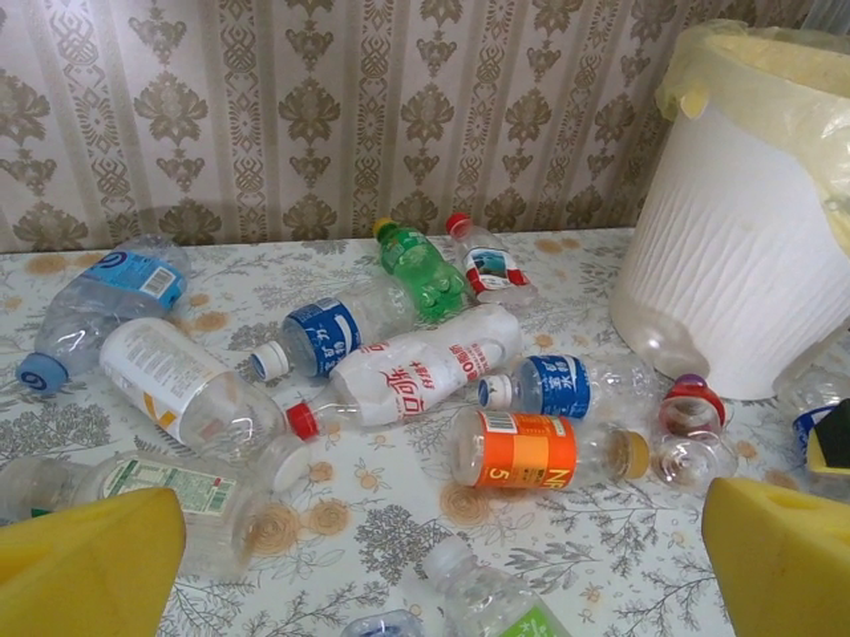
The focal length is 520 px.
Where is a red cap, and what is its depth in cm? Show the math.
Location: (299, 414)
Edge pixels: (295, 407), (310, 438)
Apparent size = √((310 − 295)² + (438 − 407)²) = 34 px
Physical size ≈ 2.8 cm
Depth = focal length × physical size / apparent size = 520 × 2.8 / 34 = 42.8 cm
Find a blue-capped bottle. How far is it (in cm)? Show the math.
Location: (140, 279)
Edge pixels: (16, 374), (183, 249)
Apparent size = √((183 − 16)² + (374 − 249)²) = 209 px
Physical size ≈ 19.4 cm
Depth = focal length × physical size / apparent size = 520 × 19.4 / 209 = 48.3 cm
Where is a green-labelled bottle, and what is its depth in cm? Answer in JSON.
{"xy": [434, 284], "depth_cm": 54.9}
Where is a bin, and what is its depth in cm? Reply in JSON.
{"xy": [731, 295], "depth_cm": 47.2}
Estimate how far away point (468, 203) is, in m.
0.730
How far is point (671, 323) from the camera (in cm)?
52.9
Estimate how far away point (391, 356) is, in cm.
46.3
